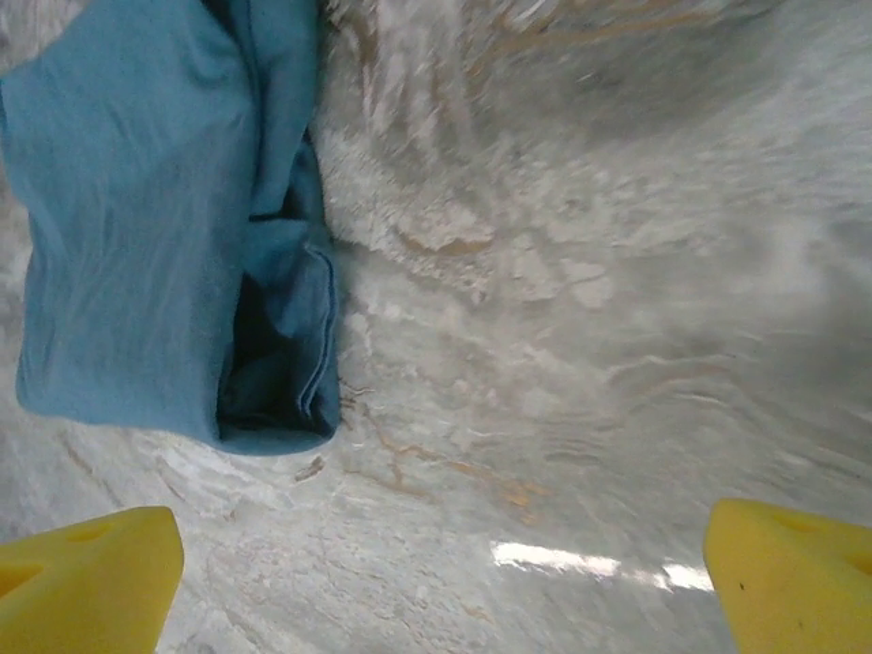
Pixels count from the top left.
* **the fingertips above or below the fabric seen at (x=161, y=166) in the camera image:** below
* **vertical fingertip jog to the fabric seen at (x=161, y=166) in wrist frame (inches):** up 1.5
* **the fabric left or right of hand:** left
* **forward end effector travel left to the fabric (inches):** 6.1
